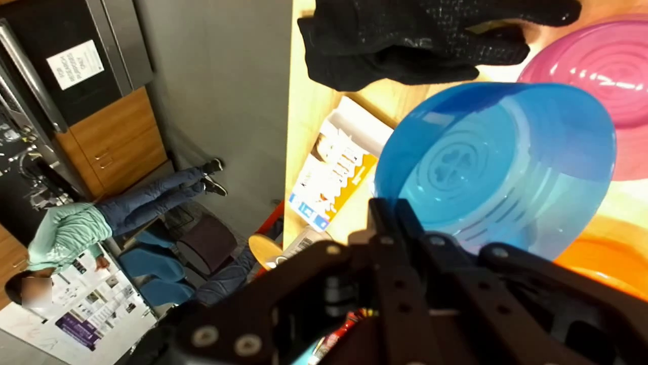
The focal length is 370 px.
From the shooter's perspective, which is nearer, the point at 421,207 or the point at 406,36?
the point at 421,207

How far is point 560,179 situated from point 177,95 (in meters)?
3.054

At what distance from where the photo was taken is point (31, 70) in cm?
221.5

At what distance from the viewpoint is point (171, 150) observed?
365.4cm

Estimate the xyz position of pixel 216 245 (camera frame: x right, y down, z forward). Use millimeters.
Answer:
(-1275, 743, 4399)

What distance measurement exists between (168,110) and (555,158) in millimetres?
3339

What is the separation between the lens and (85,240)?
321.9 cm

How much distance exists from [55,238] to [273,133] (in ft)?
7.555

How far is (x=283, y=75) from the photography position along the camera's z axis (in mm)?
2052

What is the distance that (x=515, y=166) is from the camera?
198 millimetres

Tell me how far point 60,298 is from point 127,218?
268.5 cm

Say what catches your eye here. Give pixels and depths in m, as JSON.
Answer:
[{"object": "black glove", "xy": [385, 46], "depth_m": 0.314}, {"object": "orange bowl", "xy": [612, 261], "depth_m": 0.349}, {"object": "magenta bowl", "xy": [602, 71], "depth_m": 0.277}, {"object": "translucent blue bowl", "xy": [458, 157], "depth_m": 0.194}]

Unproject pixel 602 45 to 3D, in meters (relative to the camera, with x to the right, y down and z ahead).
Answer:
(0.200, -0.098, 0.268)

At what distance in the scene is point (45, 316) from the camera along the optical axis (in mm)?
4748

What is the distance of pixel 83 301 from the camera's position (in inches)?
205.72

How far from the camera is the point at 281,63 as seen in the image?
6.584 ft

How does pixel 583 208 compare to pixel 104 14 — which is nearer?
pixel 583 208
